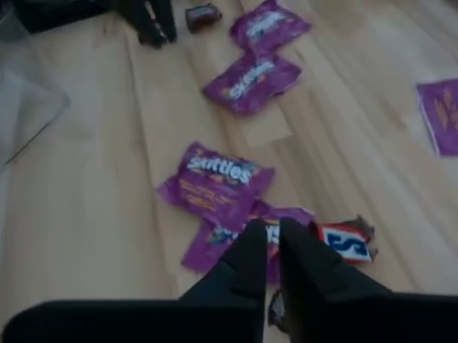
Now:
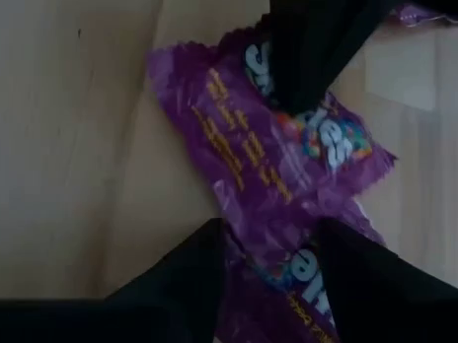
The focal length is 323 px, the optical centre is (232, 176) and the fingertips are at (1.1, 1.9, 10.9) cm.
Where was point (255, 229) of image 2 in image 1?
[233, 223]
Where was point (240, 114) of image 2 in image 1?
[199, 187]
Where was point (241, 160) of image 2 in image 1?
[208, 201]
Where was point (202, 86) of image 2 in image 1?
[180, 187]
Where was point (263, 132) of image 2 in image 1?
[209, 187]
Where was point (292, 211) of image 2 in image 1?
[241, 208]
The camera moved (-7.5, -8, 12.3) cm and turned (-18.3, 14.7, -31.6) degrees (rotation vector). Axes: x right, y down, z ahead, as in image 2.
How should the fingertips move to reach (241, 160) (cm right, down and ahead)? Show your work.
In image 1: (208, 201)
Lens distortion: small
Corrected for the turn = (208, 201) rotated by (18.3, -14.7, 31.6) degrees = (142, 57)
Shift in y = 57 - 160 = -103 px
Pixels from centre = 57 - 176 = -119 px
Depth = (focal length * move down - pixels from centre * move ahead) / shift = (323 * (-8) - (-119) * 12.3) / (-103) = (-2584 - (-1463.7)) / (-103) = -1120.3 / (-103) = 10.9 cm
Right of the camera = (x - centre x) * depth / focal length = (241 - 232) * 10.9 / 323 = 0.3 cm
Down from the camera = (y - centre y) * depth / focal length = (160 - 176) * 10.9 / 323 = -0.5 cm
From the fingertips = (right, down, depth) - fingertips = (0.3, -0.5, 10.9) - (1.1, 1.9, 10.9) = (-0.8, -2.4, 0.0) cm
Between the fingers? no
